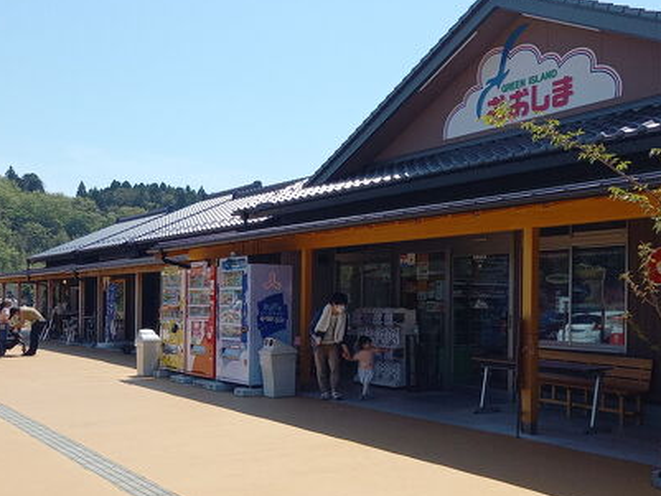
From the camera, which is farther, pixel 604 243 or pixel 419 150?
pixel 419 150

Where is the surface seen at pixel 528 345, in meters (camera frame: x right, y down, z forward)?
(2.25, 1.11, 7.62)

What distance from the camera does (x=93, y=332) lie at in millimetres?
23433

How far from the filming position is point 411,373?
11456 millimetres

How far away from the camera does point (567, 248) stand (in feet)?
31.7

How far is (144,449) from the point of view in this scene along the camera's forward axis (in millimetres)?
7155

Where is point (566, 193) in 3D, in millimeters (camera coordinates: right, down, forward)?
(2177, -495, 6284)

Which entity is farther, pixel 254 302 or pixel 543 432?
pixel 254 302

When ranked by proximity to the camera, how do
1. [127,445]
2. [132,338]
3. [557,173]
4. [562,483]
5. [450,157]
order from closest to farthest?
[562,483]
[127,445]
[557,173]
[450,157]
[132,338]

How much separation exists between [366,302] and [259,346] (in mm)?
2902

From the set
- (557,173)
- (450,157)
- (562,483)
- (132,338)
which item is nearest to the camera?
(562,483)

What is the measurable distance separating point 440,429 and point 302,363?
12.1ft

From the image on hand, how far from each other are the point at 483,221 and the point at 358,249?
5567 millimetres

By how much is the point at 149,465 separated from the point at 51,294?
24079 millimetres

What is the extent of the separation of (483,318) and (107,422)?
20.2ft

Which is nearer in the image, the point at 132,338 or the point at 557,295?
the point at 557,295

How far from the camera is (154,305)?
21.0 m

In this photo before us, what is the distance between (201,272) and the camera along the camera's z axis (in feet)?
40.5

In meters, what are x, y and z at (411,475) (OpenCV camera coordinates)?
(0.74, 2.09, 6.05)

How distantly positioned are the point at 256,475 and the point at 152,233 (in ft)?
53.0

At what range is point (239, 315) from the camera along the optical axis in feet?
37.0

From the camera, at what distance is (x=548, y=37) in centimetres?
986

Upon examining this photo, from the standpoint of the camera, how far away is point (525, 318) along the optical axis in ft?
25.3
